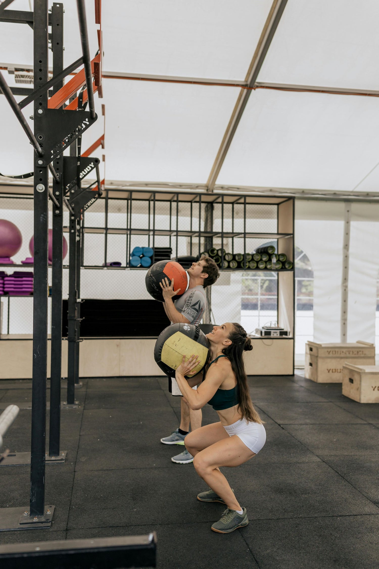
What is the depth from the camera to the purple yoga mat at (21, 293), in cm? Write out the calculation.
Edge pixels: (7, 293), (32, 293)
True span across the line of sight ≈ 33.8 cm
Span in the image = 32 - 7 = 25 px
Focal length ≈ 460 px
Distance from the camera = focal length × true span / span in the image = 460 × 33.8 / 25 = 621.9 cm
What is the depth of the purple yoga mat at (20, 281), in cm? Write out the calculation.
Edge pixels: (4, 280), (33, 281)
True span across the line of sight ≈ 39.5 cm
Span in the image = √((33 - 4)² + (281 - 280)²) = 29 px
Distance from the camera = focal length × true span / span in the image = 460 × 39.5 / 29 = 626.6 cm
